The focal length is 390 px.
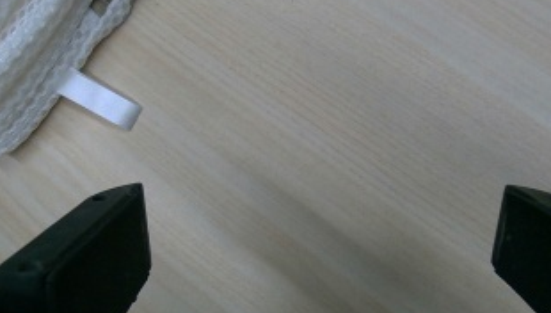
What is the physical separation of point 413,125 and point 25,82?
15.3 cm

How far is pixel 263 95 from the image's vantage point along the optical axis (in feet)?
0.477

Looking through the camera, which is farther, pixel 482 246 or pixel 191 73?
pixel 191 73

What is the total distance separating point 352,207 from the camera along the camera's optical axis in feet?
0.439

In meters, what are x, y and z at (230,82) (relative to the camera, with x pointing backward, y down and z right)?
(-0.148, -0.028, -0.017)

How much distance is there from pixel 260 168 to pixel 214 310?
0.054 metres

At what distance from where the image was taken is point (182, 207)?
145mm

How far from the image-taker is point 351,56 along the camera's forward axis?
14.2cm

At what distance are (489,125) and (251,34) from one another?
0.091m

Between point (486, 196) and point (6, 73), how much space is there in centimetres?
19.1

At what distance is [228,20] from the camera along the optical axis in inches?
5.93

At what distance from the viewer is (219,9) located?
0.498ft

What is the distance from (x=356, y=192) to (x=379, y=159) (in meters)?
0.014

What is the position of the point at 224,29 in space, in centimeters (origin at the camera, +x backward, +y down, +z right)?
(-15.1, -4.8, -1.9)

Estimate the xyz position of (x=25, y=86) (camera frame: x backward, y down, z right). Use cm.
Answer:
(-16.0, -2.8, -10.1)

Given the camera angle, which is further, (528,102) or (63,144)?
(63,144)

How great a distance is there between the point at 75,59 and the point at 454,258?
0.161 m

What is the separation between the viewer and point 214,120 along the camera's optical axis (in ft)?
0.483

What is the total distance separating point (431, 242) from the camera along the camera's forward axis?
0.128 m

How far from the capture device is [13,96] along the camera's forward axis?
0.528 feet
